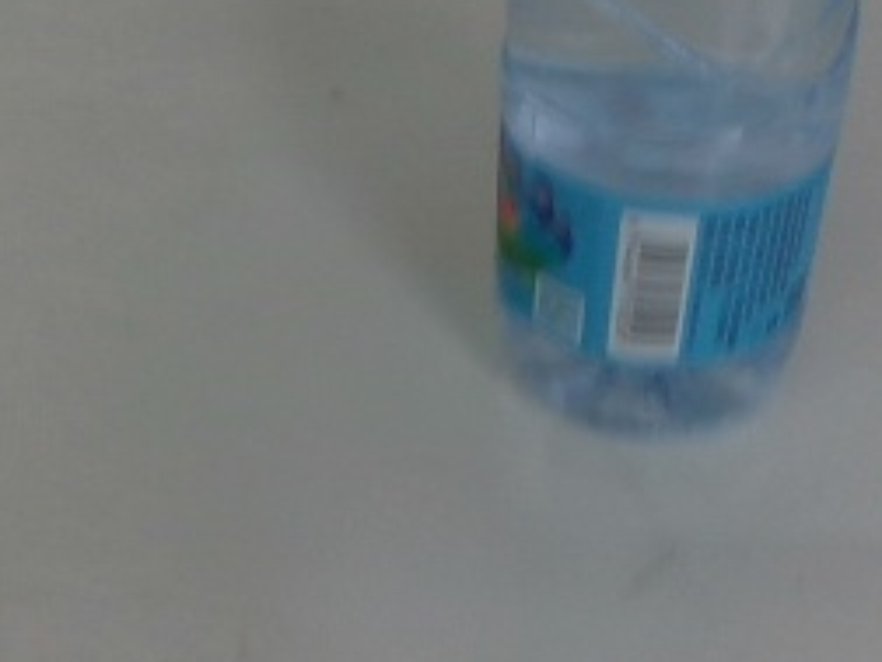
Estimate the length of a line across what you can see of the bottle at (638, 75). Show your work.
Physical size ≈ 6.0 cm
Edge pixels: (501, 70), (847, 85)
Size in the image = sqrt((847 - 501)^2 + (85 - 70)^2) = 346 px
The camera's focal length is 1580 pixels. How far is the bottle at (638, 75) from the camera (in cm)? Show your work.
Distance = focal length * physical size / size in the image = 1580 * 6.0 / 346 = 27.4 cm
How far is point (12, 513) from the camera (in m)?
0.303
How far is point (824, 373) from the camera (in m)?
0.337
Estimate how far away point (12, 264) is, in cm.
36.1
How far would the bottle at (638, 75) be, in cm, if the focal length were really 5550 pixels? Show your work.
Distance = focal length * physical size / size in the image = 5550 * 6.0 / 346 = 96.2 cm
